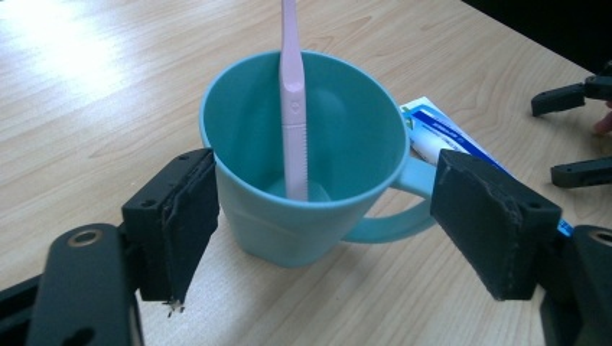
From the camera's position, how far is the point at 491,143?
0.941 feet

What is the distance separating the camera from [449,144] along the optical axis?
24.4cm

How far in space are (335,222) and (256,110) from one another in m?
0.081

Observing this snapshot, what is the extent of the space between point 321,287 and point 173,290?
0.132m

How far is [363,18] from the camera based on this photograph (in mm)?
368

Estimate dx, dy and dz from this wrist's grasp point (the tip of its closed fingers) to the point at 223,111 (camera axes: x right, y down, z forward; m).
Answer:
(-0.044, -0.025, 0.041)

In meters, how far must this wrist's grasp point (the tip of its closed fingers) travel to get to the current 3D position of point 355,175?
0.082

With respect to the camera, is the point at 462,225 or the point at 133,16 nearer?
the point at 462,225

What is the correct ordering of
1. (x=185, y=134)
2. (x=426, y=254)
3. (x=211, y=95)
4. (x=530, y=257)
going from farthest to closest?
(x=185, y=134) → (x=426, y=254) → (x=211, y=95) → (x=530, y=257)

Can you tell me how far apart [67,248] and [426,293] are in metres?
0.196

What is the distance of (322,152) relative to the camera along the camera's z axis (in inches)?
7.91

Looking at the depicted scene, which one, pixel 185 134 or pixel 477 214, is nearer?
pixel 477 214

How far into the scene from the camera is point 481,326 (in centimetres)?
19.5

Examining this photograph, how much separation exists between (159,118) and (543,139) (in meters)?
0.350

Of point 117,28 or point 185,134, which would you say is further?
point 117,28

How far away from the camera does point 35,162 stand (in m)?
0.209

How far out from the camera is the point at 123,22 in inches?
11.75

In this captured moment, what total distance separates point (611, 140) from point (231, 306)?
1.293 feet

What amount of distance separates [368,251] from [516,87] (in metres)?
0.273

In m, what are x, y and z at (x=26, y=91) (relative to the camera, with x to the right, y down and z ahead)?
(-0.214, -0.063, 0.238)

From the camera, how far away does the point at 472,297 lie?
20.4 cm

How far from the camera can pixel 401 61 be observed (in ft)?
1.094

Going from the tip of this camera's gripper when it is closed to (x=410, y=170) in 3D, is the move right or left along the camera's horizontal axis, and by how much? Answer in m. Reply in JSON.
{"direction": "right", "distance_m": 0.040}

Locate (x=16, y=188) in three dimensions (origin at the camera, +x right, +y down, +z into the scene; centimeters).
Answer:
(-18.4, 0.9, 19.7)

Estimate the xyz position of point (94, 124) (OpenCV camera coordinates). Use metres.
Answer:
(-0.158, -0.036, 0.232)

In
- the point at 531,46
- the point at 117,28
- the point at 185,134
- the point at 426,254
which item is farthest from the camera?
the point at 531,46

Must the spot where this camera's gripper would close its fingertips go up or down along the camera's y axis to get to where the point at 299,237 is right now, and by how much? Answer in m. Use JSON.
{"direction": "down", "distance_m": 0.033}
